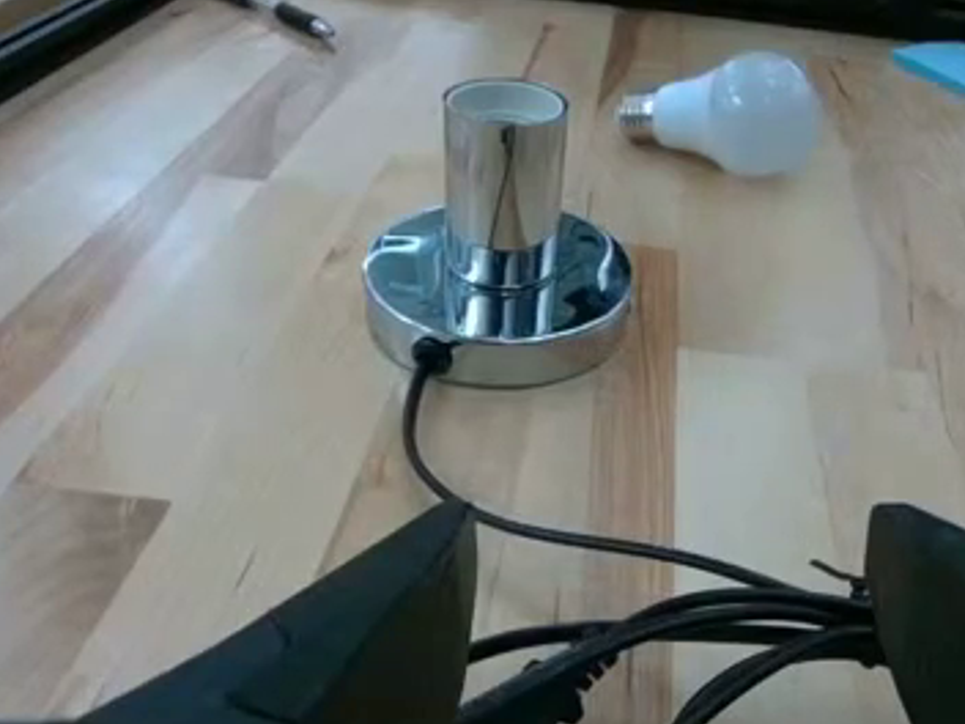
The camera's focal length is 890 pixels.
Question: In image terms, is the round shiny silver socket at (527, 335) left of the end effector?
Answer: yes

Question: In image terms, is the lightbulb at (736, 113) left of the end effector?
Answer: no

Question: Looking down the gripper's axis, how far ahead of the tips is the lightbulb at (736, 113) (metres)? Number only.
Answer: 0.33

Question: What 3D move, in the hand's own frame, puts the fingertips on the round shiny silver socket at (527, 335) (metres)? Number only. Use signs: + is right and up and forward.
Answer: -0.03, -0.03, 0.18

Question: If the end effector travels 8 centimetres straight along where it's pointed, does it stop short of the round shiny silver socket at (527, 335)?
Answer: yes

